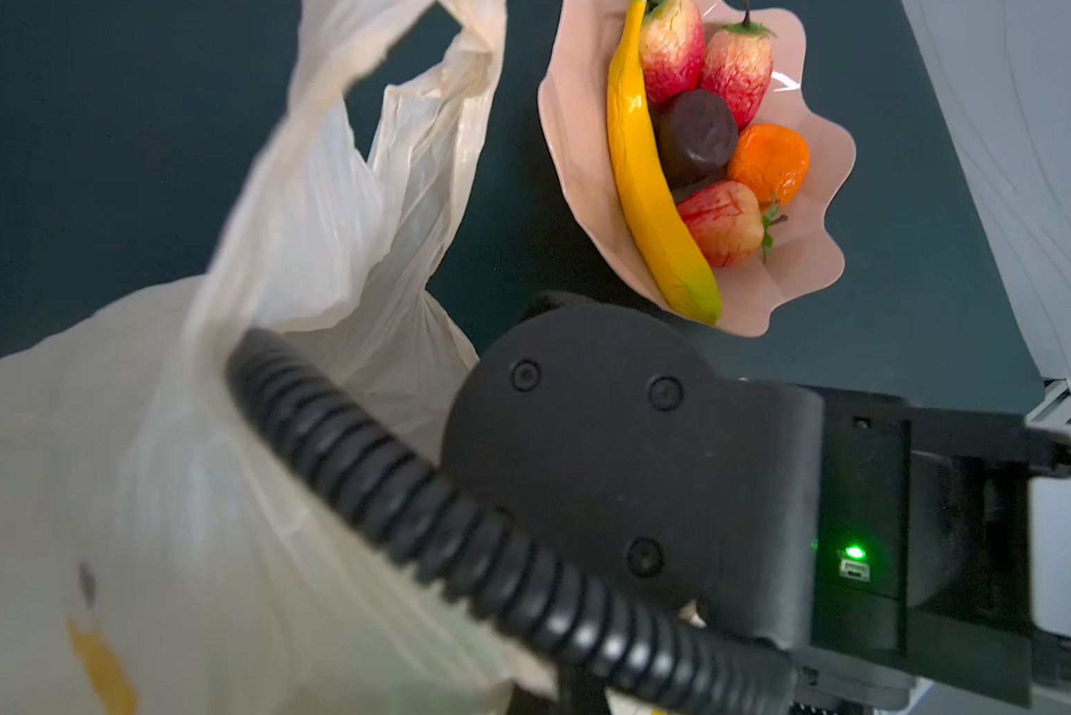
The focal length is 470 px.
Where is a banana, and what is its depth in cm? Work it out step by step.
Position in the image: (680, 268)
Edges: (619, 44), (687, 316)
Size in pixels = sqrt((687 - 619)^2 + (316 - 44)^2) = 280 px
Physical size: about 17.4 cm
Depth = focal length * physical size / size in pixels = 470 * 17.4 / 280 = 29.2 cm
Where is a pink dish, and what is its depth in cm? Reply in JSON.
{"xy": [800, 268], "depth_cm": 33.2}
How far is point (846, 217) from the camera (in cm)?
43.3
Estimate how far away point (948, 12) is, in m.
0.512
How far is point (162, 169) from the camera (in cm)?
24.1
